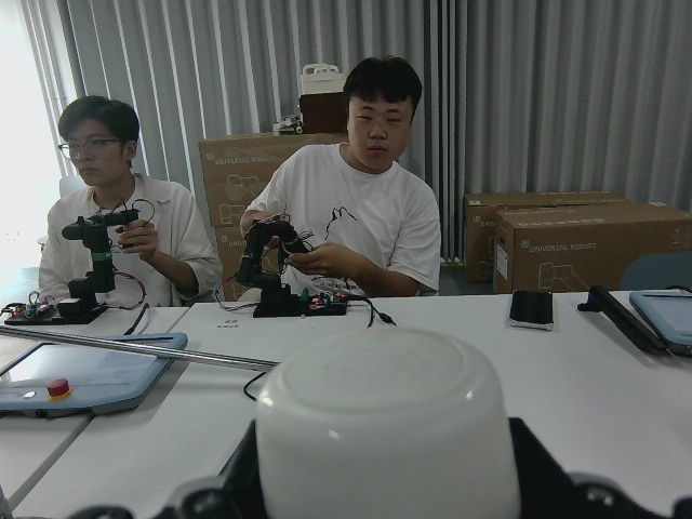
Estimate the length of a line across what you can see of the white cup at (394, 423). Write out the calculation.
Physical size: about 5.8 cm
Endpoints: (256, 423), (508, 423)
Size in pixels = 508 - 256 = 252 px
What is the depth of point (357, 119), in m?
1.257
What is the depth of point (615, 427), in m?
0.665
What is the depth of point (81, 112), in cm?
134.3
